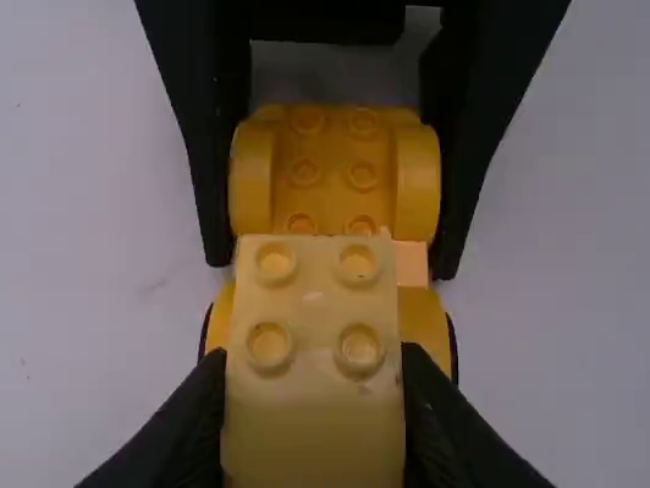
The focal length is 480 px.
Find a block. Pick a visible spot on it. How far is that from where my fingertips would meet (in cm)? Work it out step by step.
Where the fingertips would meet: pixel (315, 372), depth ≈ 9.5 cm
Block: pixel (315, 390), depth ≈ 7.9 cm
Forward = object depth - fingertip depth = 7.9 - 9.5 = -1.6 cm
Right of the fingertips ≈ 0.0 cm
Down from the fingertips ≈ -0.3 cm
Distance = √(forward² + right² + down²) = √((-1.6)² + 0.0² + (-0.3)²) = 1.6 cm
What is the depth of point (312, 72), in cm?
17.5
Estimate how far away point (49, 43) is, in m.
0.183
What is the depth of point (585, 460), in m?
0.125
